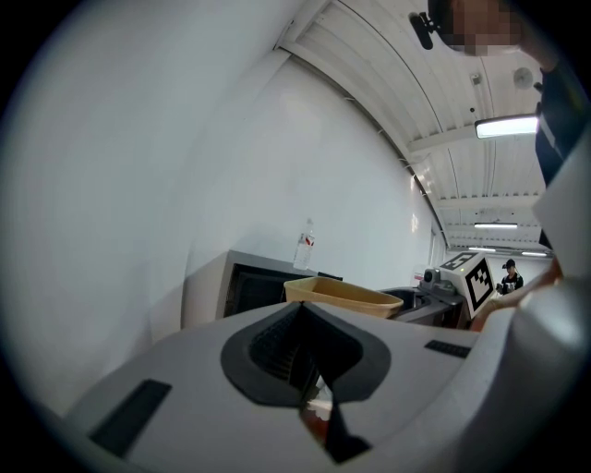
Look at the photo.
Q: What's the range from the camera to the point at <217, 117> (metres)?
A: 0.545 metres
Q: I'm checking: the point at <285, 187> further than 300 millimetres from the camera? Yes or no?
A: yes
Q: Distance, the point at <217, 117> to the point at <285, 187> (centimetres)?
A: 55.0 centimetres
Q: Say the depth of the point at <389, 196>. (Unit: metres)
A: 1.428 metres
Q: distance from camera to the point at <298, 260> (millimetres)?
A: 589 millimetres
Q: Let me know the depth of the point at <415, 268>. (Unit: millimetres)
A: 1946 millimetres
